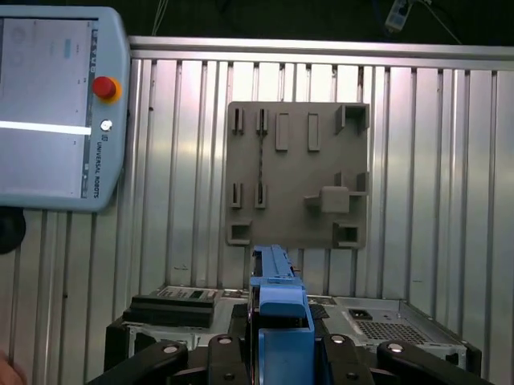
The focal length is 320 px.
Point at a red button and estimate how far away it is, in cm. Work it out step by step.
Position in the image: (104, 87)
Endpoints: (104, 76), (104, 99)
Size in the image = 99 - 76 = 23 px
Real size ≈ 3.0 cm
Depth = focal length · real size / size in the image = 320 · 3.0 / 23 = 41.7 cm
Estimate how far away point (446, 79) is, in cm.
47.7
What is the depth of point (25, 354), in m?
0.488
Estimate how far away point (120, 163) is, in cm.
45.2
